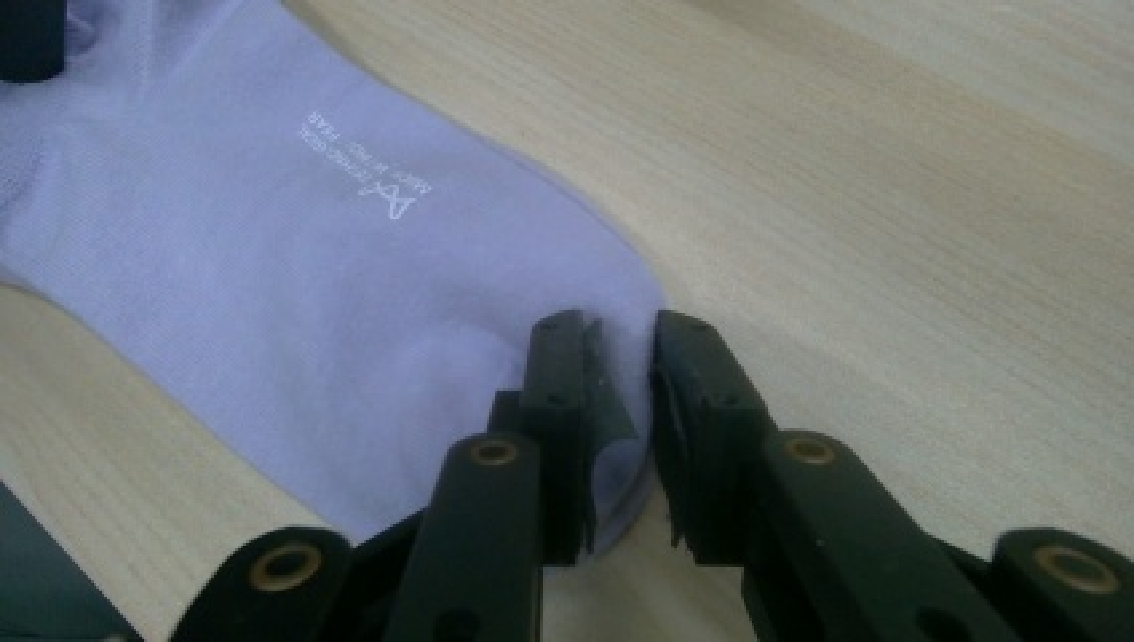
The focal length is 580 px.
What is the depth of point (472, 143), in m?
0.13
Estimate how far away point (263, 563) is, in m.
0.06
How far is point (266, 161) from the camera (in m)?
0.12
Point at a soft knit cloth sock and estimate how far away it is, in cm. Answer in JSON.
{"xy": [316, 255], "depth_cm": 11.2}
